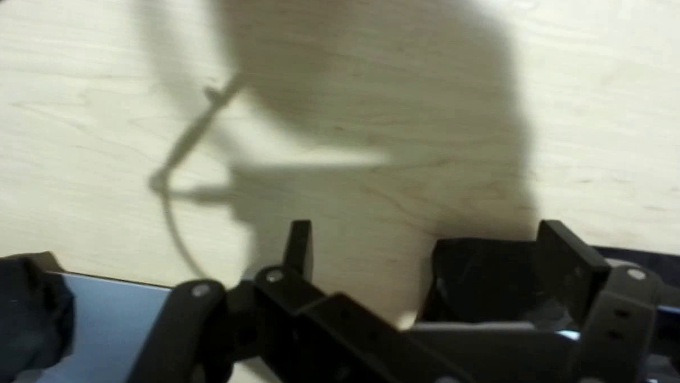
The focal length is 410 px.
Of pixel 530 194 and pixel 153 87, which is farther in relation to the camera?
pixel 530 194

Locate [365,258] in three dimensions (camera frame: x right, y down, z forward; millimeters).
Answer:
(21, 54, 330)

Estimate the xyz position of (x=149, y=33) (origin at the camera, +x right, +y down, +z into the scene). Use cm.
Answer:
(-11.9, -9.9, 26.3)

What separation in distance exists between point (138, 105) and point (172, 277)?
136mm

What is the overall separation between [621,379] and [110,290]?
347 millimetres

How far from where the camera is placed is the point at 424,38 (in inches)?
10.44

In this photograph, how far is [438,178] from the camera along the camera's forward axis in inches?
11.96

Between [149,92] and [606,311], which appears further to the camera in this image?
[149,92]

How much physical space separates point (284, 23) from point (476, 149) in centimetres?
15.6

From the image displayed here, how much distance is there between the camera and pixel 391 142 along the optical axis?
0.292m

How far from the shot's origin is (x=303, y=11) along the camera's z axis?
25.8cm

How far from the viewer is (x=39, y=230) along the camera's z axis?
0.315 metres

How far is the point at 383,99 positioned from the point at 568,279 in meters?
0.177

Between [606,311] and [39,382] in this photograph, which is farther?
[39,382]

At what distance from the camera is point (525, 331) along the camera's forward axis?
96mm

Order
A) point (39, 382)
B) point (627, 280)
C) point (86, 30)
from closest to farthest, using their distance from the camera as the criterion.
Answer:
1. point (627, 280)
2. point (86, 30)
3. point (39, 382)

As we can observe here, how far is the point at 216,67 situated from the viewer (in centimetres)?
27.1

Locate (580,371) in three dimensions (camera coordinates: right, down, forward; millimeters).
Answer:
(43, 32, 72)

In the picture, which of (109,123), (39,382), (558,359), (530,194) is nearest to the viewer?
(558,359)

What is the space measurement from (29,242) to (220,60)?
0.206 meters

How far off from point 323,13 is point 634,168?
251 mm

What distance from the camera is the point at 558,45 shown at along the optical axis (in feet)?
0.879

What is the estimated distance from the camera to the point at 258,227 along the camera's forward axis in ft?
1.040
